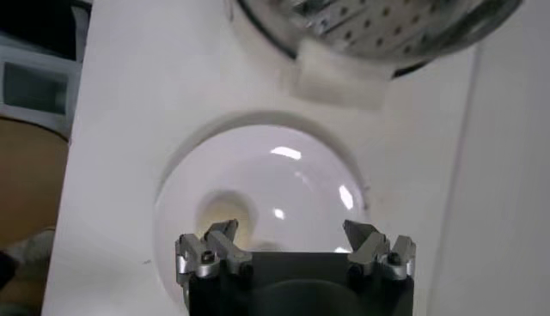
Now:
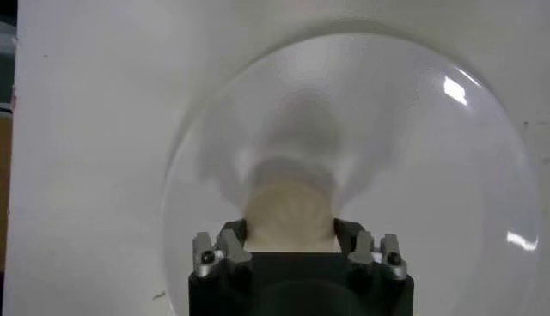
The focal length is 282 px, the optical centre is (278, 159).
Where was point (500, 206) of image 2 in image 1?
[356, 221]
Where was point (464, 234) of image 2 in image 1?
[334, 236]
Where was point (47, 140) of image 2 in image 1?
[86, 163]
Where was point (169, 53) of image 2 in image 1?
[166, 118]
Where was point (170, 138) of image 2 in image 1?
[162, 168]
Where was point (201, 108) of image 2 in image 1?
[182, 151]
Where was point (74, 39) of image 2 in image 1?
[109, 105]
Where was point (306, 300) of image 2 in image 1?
on the gripper
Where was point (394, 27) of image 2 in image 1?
[301, 113]
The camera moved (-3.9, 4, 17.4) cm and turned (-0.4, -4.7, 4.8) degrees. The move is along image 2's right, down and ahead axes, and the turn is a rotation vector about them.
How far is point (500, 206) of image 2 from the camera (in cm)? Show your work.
In image 1: (356, 221)
Lens distortion: small
Without the rotation = (356, 221) rotated by (0.4, 4.7, -4.8) degrees = (386, 213)
Shift in x = 386 − 500 = -114 px
Pixels from centre = 386 − 278 = 108 px
Depth = (focal length × move right − pixels from centre × move ahead) / shift = (282 × (-3.9) − 108 × 17.4) / (-114) = (-1099.8 − 1879.2) / (-114) = -2979 / (-114) = 26.1 cm
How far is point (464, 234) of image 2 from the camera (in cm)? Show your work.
In image 1: (334, 236)
Lens distortion: small
Without the rotation = (334, 236) rotated by (0.4, 4.7, -4.8) degrees = (365, 229)
Shift in x = 365 − 464 = -99 px
Pixels from centre = 365 − 278 = 87 px
Depth = (focal length × move right − pixels from centre × move ahead) / shift = (282 × (-3.9) − 87 × 17.4) / (-99) = (-1099.8 − 1513.8) / (-99) = -2613.6 / (-99) = 26.4 cm
